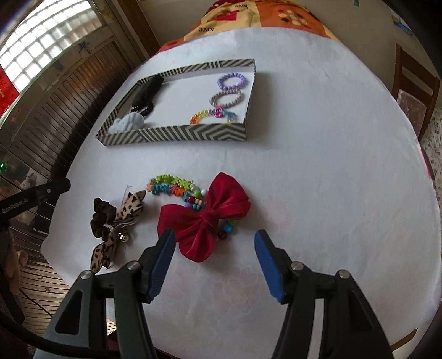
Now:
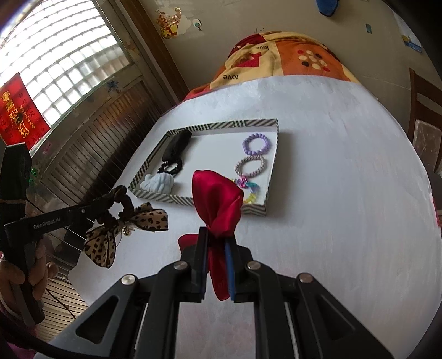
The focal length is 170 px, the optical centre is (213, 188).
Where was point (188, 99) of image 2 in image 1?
[161, 51]
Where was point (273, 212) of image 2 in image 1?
[254, 138]
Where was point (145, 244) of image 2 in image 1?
[114, 190]
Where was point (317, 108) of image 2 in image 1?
[296, 55]
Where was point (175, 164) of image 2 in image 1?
[146, 107]
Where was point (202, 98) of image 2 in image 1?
[175, 49]
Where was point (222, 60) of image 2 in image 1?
[198, 18]
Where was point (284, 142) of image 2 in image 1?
[261, 81]
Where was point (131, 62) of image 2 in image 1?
[104, 24]
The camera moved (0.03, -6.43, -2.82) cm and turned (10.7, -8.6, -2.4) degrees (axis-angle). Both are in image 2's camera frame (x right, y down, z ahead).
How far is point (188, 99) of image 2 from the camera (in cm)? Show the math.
In image 1: (161, 51)
Lens distortion: too large to triangulate
Estimated depth: about 55.3 cm
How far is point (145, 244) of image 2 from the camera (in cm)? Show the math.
In image 1: (114, 190)
Lens distortion: too large to triangulate
Estimated depth: about 31.1 cm
